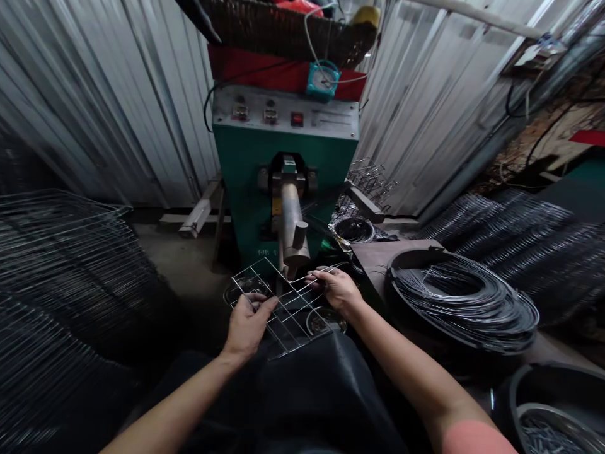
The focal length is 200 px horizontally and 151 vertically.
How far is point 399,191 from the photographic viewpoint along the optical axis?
1451 mm

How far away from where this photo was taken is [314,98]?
0.499m

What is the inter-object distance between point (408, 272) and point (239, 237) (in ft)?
2.131

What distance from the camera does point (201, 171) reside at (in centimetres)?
118.5

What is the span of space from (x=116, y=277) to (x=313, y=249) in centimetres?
60.9

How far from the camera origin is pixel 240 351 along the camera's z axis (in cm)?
27.8

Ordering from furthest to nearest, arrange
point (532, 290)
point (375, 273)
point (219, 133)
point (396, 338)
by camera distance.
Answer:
point (532, 290) → point (375, 273) → point (219, 133) → point (396, 338)

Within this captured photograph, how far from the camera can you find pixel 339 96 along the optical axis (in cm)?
50.9

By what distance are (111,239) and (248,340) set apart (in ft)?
1.453

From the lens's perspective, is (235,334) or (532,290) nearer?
(235,334)

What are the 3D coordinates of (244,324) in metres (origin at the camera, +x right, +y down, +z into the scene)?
(-0.086, 0.195, 0.302)

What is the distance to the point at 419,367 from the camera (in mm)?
257

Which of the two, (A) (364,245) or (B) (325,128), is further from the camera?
(A) (364,245)

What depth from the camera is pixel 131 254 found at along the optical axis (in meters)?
0.527

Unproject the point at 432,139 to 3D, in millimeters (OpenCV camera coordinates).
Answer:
(779, -689, 1174)

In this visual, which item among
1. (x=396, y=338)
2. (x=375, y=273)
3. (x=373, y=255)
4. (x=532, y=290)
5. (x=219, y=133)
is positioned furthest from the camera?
(x=532, y=290)

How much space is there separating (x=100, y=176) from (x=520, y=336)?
198.7cm

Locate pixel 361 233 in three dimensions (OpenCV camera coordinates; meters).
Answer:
(0.349, 0.052, 1.157)

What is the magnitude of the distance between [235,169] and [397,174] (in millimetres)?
1179

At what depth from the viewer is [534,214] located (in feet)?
3.368

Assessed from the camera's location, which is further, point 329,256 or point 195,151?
point 195,151

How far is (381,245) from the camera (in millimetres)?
873

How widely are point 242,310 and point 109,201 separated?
166.1 cm
